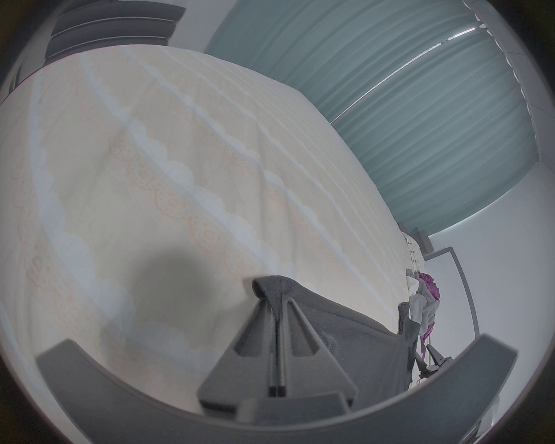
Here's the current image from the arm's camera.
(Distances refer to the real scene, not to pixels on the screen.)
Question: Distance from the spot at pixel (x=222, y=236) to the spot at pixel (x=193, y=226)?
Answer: roughly 0.7 inches

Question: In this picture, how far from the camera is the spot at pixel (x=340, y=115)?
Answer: roughly 39.6 inches

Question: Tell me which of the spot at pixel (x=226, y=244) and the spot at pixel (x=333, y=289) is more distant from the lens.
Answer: the spot at pixel (x=333, y=289)

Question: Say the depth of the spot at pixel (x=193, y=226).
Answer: roughly 3.2 inches

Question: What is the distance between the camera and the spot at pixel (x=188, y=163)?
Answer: roughly 3.8 inches

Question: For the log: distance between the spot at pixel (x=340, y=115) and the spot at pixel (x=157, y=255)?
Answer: roughly 56.0 inches

